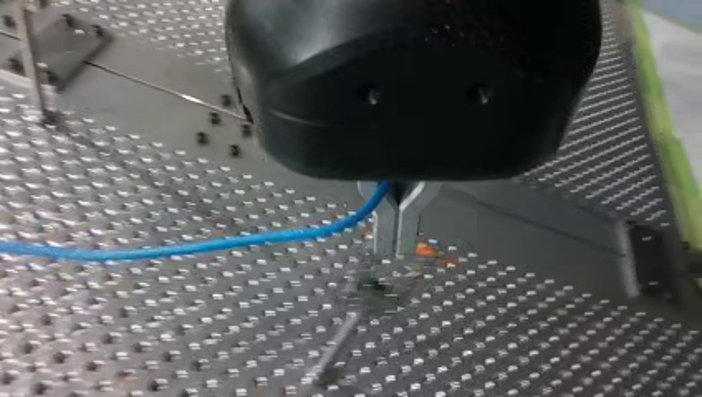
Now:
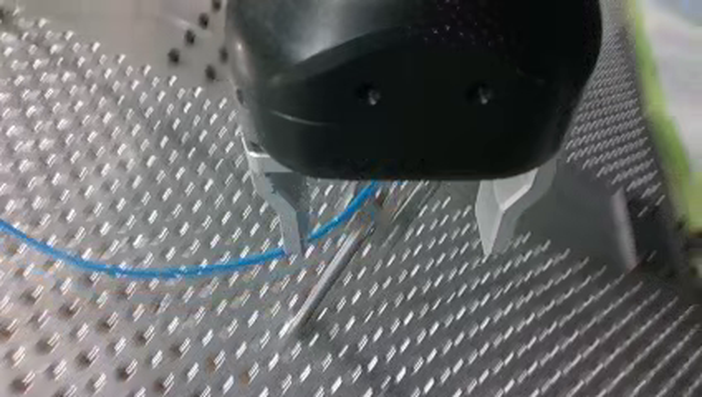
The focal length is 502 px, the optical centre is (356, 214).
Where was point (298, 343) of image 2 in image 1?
[318, 393]
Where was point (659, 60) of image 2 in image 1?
[665, 79]
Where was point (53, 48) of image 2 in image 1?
[100, 145]
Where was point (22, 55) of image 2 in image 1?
[72, 153]
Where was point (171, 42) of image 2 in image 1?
[198, 125]
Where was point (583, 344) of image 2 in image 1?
[582, 375]
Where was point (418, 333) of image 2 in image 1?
[424, 377]
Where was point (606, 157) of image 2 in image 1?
[607, 188]
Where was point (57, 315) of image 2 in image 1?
[118, 382]
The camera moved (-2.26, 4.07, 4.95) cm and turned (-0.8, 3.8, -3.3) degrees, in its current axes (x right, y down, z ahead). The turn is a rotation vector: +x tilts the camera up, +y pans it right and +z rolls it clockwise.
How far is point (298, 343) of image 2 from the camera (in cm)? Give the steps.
Same point in image 1: (318, 393)
Lens distortion: small
With the camera's turn undone = (318, 393) rotated by (0.8, -3.8, 3.3) degrees = (274, 383)
Shift in y = 383 - 343 = 40 px
Pixels from centre = 383 - 214 = 169 px
Depth = (focal length * move down - pixels from centre * move ahead) / shift = (502 * 4.07 - 169 * 4.95) / 40 = (2043.14 - 836.55) / 40 = 1206.59 / 40 = 30.2 cm
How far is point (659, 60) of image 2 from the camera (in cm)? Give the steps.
Same point in image 1: (665, 79)
Lens distortion: small
With the camera's turn undone = (665, 79) rotated by (0.8, -3.8, 3.3) degrees = (629, 93)
Shift in y = 93 - 60 = 33 px
Pixels from centre = 93 - 214 = -121 px
Depth = (focal length * move down - pixels from centre * move ahead) / shift = (502 * 4.07 - (-121) * 4.95) / 33 = (2043.14 - (-598.95)) / 33 = 2642.09 / 33 = 80.1 cm
